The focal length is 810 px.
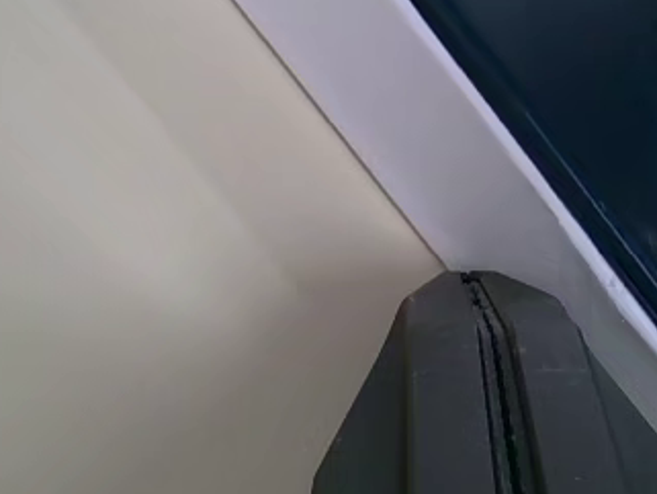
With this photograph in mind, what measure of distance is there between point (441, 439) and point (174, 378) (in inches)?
1.26

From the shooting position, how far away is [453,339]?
7.4 centimetres

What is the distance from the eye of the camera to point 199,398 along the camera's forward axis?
0.084 meters

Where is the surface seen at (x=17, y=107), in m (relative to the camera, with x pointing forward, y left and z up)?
(0.087, 0.033, 0.015)

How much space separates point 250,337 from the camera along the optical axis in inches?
3.58

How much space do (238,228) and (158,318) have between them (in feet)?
0.052

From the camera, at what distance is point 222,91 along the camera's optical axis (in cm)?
9.9

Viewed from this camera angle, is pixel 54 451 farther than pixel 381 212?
No

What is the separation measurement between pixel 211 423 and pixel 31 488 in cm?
1.8

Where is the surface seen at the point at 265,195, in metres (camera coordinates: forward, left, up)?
(0.099, 0.008, 0.006)

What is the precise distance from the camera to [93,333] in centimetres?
8.1

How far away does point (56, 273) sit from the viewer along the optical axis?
81mm

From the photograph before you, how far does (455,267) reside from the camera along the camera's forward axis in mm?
96

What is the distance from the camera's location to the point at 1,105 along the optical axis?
3.37 inches

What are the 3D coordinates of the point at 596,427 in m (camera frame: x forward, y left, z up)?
(0.064, -0.022, -0.015)

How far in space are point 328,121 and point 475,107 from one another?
0.084ft

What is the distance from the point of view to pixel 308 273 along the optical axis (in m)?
0.098

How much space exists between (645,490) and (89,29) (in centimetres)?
7.6
